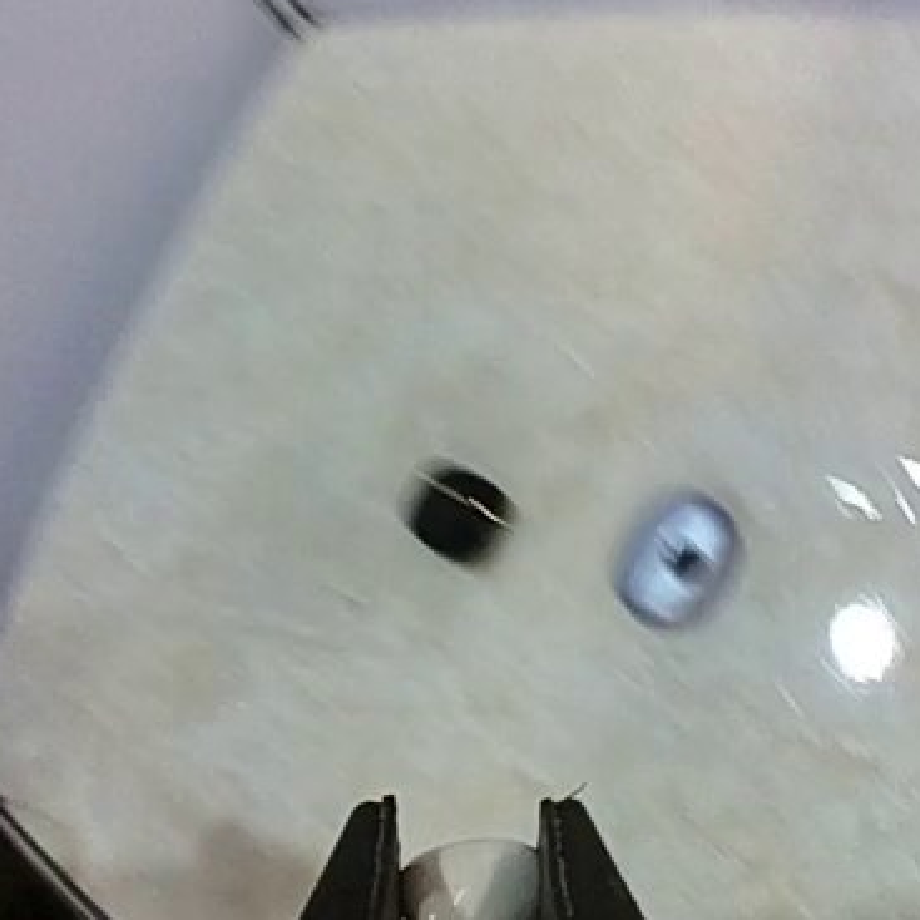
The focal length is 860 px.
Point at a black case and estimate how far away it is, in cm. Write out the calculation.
Pixel: (460, 515)
Edge pixels: (414, 492), (502, 536)
Apparent size = sqrt((502 - 414)^2 + (536 - 492)^2) = 98 px
Real size ≈ 5.2 cm
Distance = focal length * real size / apparent size = 860 * 5.2 / 98 = 45.6 cm
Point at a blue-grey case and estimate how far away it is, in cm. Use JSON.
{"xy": [678, 560], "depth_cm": 37.0}
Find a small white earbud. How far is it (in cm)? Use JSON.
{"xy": [477, 898], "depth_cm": 8.6}
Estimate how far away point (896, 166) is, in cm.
42.0
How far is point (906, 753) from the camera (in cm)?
30.8
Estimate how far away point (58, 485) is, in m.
0.643
